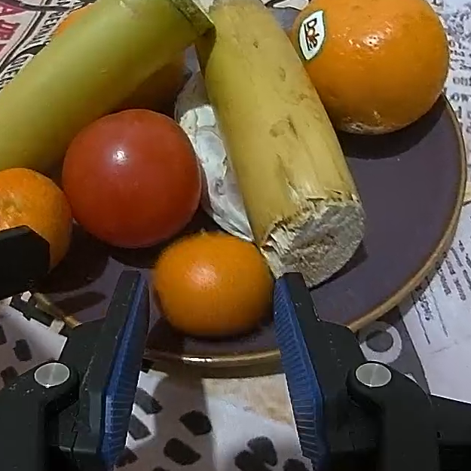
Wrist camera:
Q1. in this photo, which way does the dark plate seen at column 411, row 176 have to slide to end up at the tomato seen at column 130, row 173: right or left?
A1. left

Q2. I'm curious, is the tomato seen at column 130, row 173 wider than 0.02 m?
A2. yes

